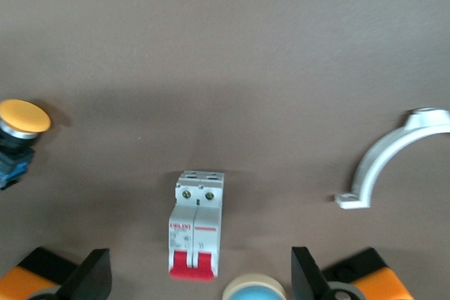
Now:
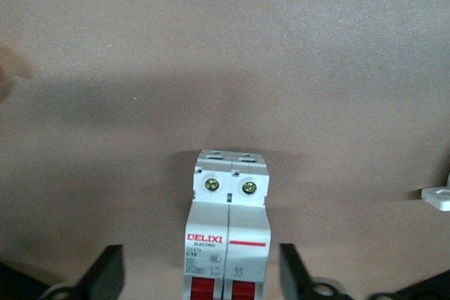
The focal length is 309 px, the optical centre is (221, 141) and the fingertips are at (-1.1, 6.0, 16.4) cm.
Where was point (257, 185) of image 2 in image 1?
[214, 194]
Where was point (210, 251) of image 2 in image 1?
[183, 234]
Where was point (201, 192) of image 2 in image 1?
[180, 199]
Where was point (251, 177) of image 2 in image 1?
[210, 189]
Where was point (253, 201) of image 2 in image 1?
[212, 204]
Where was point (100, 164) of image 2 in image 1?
[117, 181]
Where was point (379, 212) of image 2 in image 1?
[308, 211]
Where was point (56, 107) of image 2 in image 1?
[87, 144]
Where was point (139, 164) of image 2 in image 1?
[143, 181]
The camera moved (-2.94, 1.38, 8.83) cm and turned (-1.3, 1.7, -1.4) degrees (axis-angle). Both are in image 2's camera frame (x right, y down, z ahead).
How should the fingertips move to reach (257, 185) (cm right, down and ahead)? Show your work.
Same point in image 1: (214, 194)
Lens distortion: small
Without the rotation = (214, 194) rotated by (1.3, -1.7, 1.4) degrees = (204, 187)
Shift in x = 204 - 257 = -53 px
Pixels from centre = 204 - 221 = -17 px
Depth = (focal length * move right - pixels from centre * move ahead) / shift = (309 * (-2.94) - (-17) * 8.83) / (-53) = (-908.46 - (-150.11)) / (-53) = -758.35 / (-53) = 14.3 cm
Right of the camera = (x - centre x) * depth / focal length = (257 - 221) * 14.3 / 309 = 1.7 cm
Down from the camera = (y - centre y) * depth / focal length = (185 - 141) * 14.3 / 309 = 2.0 cm
Offset = (right, down, depth) - fingertips = (1.7, 2.0, 14.3) - (-1.1, 6.0, 16.4) = (2.8, -4.0, -2.1) cm
Would the fingertips close on that exact spot? no
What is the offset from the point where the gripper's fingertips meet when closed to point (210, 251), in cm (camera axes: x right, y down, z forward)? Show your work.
Same point in image 1: (183, 234)
Lens distortion: small
Without the rotation = (183, 234) rotated by (1.3, -1.7, 1.4) degrees = (172, 226)
Shift in x = 172 - 210 = -38 px
Pixels from centre = 172 - 221 = -49 px
Depth = (focal length * move right - pixels from centre * move ahead) / shift = (309 * (-2.94) - (-49) * 8.83) / (-38) = (-908.46 - (-432.67)) / (-38) = -475.79 / (-38) = 12.5 cm
Right of the camera = (x - centre x) * depth / focal length = (210 - 221) * 12.5 / 309 = -0.4 cm
Down from the camera = (y - centre y) * depth / focal length = (251 - 141) * 12.5 / 309 = 4.4 cm
Offset = (right, down, depth) - fingertips = (-0.4, 4.4, 12.5) - (-1.1, 6.0, 16.4) = (0.7, -1.6, -3.9) cm
Would the fingertips close on that exact spot? no
